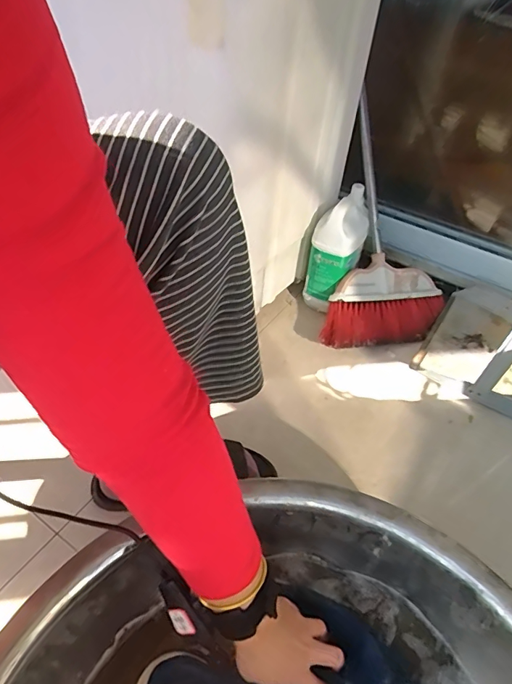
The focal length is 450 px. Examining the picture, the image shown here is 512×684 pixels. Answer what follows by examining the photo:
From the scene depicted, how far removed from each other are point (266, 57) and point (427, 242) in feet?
2.095

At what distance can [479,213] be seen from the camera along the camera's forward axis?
143.1cm

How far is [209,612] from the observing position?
373 millimetres

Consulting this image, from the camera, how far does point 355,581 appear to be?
1.777 feet

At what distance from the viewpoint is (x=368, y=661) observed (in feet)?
1.596

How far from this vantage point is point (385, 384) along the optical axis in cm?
87.2

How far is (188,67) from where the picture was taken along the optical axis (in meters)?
0.666

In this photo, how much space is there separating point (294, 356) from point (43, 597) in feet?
1.989

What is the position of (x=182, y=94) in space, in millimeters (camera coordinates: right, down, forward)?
(-114, -384, 701)

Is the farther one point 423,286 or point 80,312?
point 423,286

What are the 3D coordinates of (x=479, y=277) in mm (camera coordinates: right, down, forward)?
(517, -151, 1047)

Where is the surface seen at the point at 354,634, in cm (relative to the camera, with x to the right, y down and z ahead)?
(11.0, 32.5, 50.3)

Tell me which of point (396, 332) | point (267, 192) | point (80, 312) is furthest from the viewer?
point (396, 332)

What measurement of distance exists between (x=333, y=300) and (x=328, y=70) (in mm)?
393

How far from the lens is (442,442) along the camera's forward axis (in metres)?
0.805

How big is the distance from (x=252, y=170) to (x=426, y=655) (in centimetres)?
67.2

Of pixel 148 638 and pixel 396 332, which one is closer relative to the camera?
pixel 148 638

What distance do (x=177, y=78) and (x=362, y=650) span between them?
31.52 inches

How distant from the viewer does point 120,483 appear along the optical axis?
29.9 centimetres

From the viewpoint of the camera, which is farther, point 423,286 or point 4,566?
point 423,286

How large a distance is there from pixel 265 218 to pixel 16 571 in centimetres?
63.4

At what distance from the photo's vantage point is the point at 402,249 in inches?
43.85

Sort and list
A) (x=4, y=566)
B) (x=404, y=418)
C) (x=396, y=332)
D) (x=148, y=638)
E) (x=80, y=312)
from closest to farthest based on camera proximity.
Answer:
(x=80, y=312) < (x=148, y=638) < (x=4, y=566) < (x=404, y=418) < (x=396, y=332)
